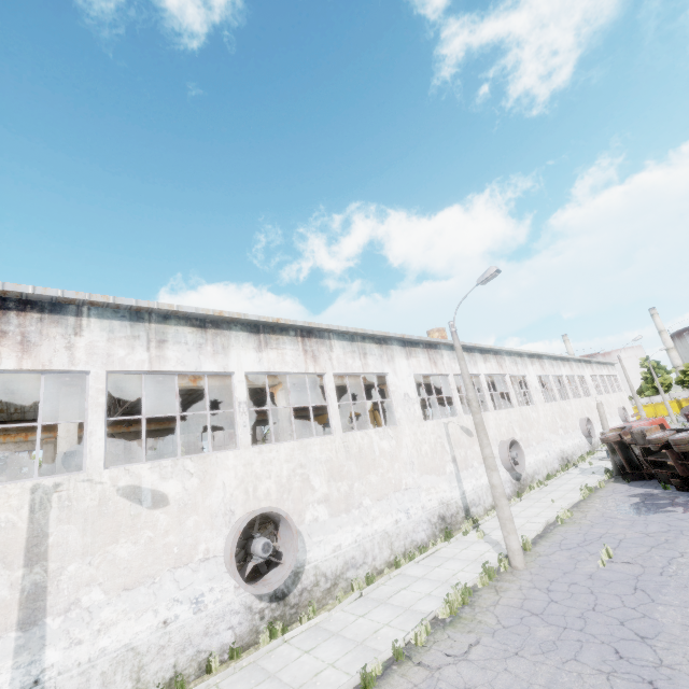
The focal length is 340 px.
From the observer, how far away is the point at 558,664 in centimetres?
694

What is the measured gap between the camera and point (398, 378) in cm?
1788

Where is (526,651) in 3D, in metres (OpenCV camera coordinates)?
(3.96, 6.67, 7.48)

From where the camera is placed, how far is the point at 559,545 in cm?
1293

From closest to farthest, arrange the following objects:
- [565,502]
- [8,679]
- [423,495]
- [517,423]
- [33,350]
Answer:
[8,679], [33,350], [423,495], [565,502], [517,423]

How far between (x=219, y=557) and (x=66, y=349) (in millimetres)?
7092

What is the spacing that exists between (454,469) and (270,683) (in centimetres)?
1301

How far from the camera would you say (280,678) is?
8086 millimetres

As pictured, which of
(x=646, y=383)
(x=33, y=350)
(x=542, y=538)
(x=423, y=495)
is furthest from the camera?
(x=646, y=383)

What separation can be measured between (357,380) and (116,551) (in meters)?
13.5

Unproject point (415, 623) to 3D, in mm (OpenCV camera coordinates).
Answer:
(1919, 7603, 9375)

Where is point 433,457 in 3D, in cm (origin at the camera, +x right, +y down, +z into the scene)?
(455, 576, 1764)

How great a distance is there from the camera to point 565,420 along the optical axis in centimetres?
3203

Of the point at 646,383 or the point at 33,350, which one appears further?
the point at 646,383

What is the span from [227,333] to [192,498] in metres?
5.42

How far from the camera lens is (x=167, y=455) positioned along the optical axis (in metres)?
32.3

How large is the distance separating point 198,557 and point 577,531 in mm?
14338

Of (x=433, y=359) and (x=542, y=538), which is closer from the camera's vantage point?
(x=542, y=538)

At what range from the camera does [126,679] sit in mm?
7855

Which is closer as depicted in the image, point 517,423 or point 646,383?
point 517,423

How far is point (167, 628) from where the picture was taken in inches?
339

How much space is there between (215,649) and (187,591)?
1.70 m

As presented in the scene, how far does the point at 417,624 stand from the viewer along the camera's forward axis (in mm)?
8523
